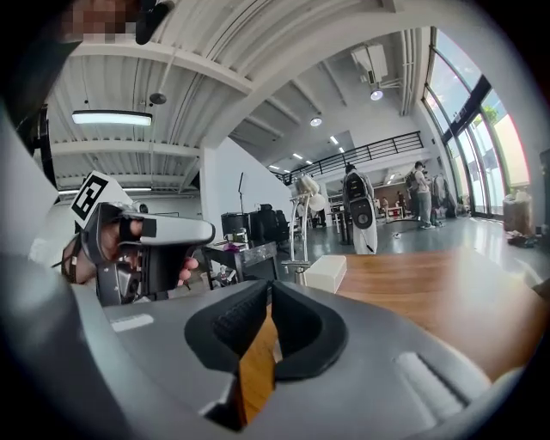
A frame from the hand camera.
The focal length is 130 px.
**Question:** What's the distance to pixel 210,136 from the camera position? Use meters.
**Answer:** Around 2.098 meters.

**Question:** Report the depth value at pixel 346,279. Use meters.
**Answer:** Around 0.570 meters.

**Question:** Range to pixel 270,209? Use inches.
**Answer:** Around 120.7 inches.

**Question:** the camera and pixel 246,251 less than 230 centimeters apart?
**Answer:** Yes.

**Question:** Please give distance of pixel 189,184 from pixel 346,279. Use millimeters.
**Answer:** Around 4989 millimeters.

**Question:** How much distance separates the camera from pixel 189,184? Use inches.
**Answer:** Around 158.1 inches.

